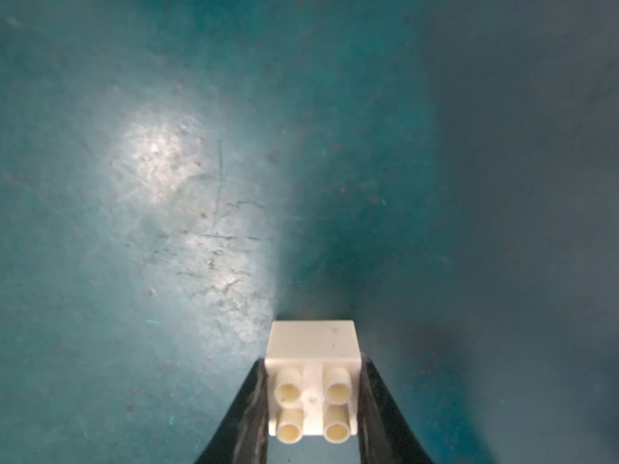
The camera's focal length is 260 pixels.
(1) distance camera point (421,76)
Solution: 3.3 inches
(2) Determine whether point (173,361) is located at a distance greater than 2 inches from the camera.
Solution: yep
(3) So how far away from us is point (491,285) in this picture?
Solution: 4.2 inches
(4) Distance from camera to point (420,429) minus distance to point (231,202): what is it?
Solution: 1.4 inches
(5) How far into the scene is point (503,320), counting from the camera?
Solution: 4.4 inches
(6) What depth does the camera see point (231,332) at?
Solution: 4.3 inches
